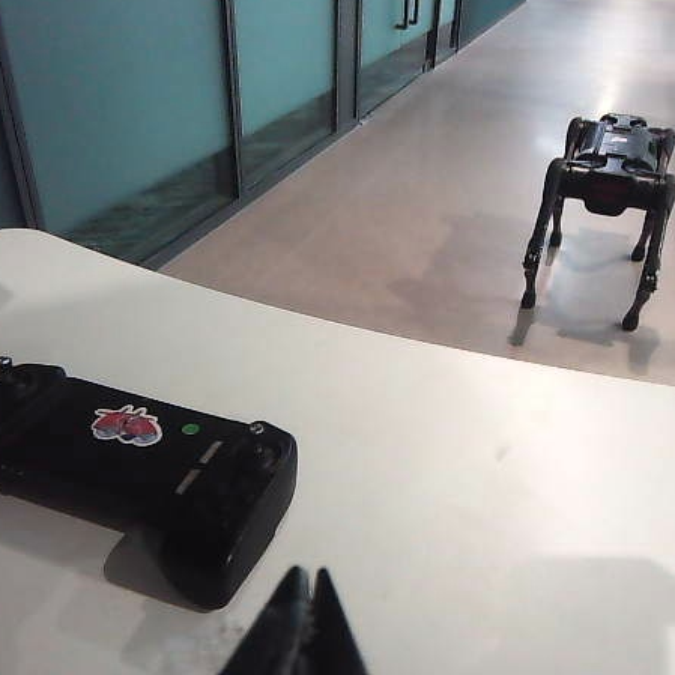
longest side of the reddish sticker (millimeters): 43
